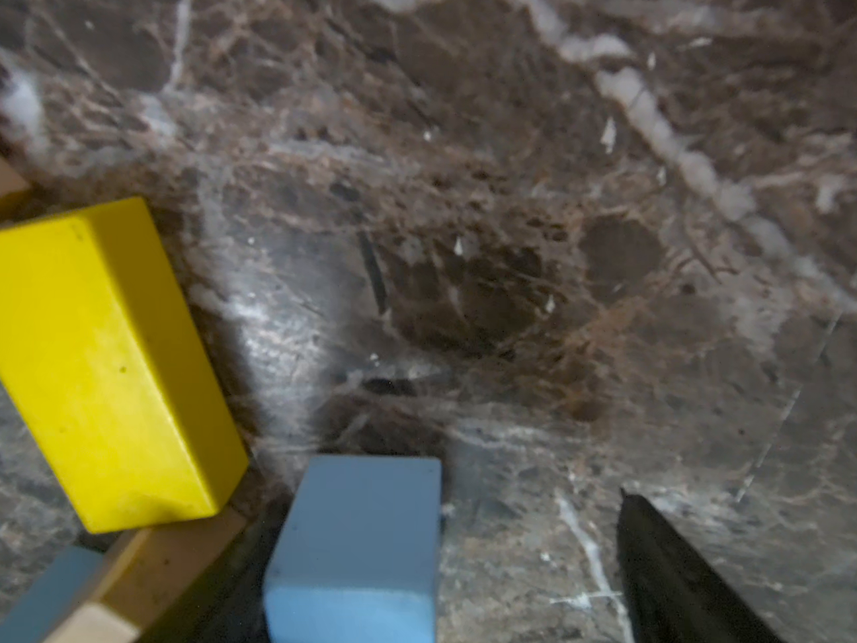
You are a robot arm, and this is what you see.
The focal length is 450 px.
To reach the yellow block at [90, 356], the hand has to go left.
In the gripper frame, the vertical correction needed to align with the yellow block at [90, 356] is 3.9 cm up.
